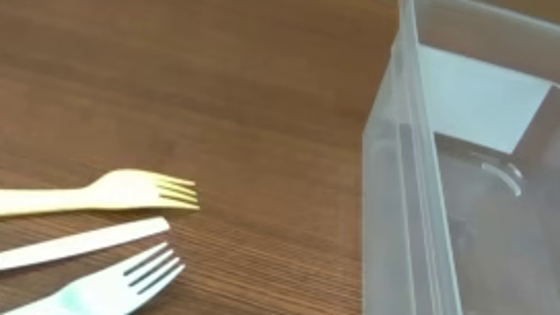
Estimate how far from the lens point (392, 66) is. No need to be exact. 15 inches.
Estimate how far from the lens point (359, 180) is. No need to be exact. 16 inches.
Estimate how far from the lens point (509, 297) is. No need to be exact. 14 inches.
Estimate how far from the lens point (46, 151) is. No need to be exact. 14 inches.
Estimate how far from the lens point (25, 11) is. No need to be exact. 18 inches.
